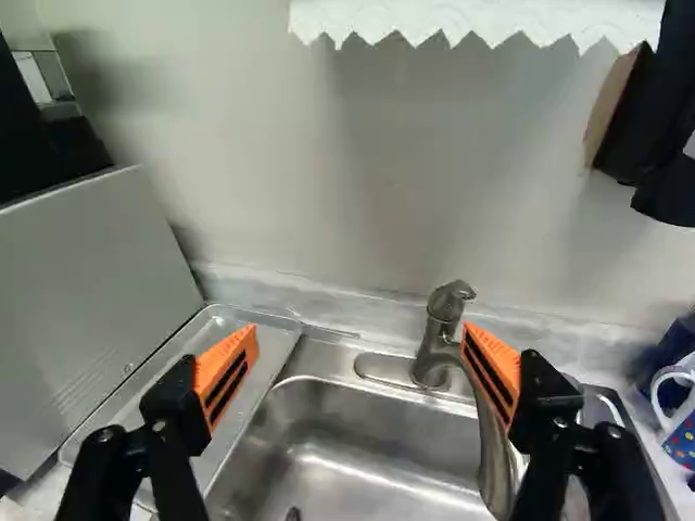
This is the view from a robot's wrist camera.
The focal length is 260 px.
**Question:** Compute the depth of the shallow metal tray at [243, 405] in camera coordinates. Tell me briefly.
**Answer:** The depth is 16.1 in.

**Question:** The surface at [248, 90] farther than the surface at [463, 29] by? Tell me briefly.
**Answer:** Around 8.8 in, I think.

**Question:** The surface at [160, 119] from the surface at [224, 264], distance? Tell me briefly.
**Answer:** I'd say 11.0 in.

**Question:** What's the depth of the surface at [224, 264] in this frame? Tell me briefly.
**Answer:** Somewhere near 22.3 in.

